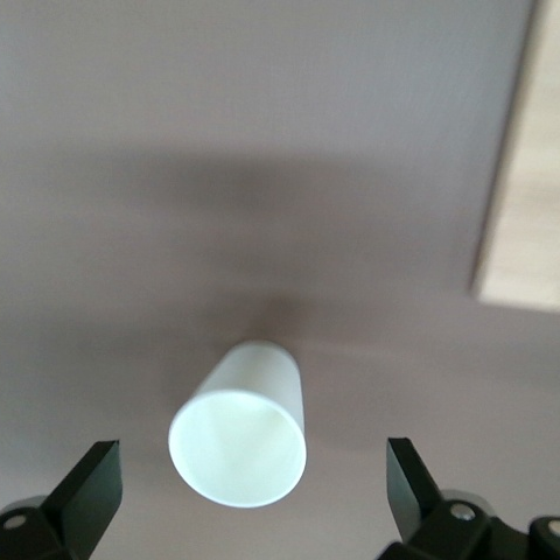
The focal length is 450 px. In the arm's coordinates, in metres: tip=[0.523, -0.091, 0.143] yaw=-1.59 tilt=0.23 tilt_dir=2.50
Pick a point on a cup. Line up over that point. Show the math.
Cup: pixel (238, 449)
Spot straight below the gripper: (294, 309)
Error right in the picture ≈ -0.031 m
Error up in the picture ≈ -0.078 m
Picture right, in the arm's axes = (cos(yaw), sin(yaw)) = (cos(-1.59), sin(-1.59)) = (-0.019, -1.000)
Picture up, in the arm's axes = (-sin(yaw), cos(yaw)) = (1.000, -0.019)
Move = error right · picture right + error up · picture up = -0.031 · (-0.019, -1.000) + (-0.078) · (1.000, -0.019) = (-0.077, 0.032) m
Target = tip + move = (0.523, -0.091) + (-0.077, 0.032) = (0.446, -0.059) m
Distance to move = √((-0.077)² + 0.032²) = 0.083 m
Lined up already (within 0.02 m)? 0.083 ≥ 0.02, so no
